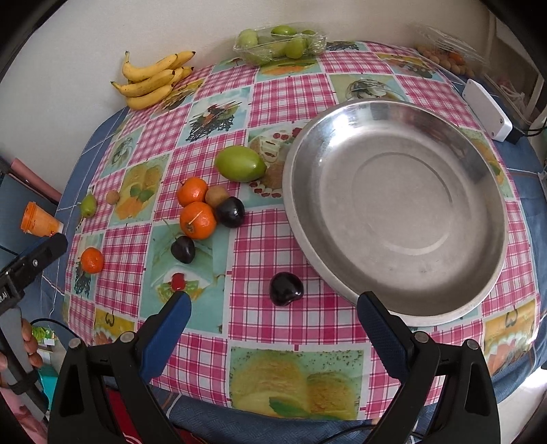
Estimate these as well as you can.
how far is the glossy dark plum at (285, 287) from the camera along each axis (x right, y down, z forward)? give three numbers in inches.
(0.4, 1.6, 6.3)
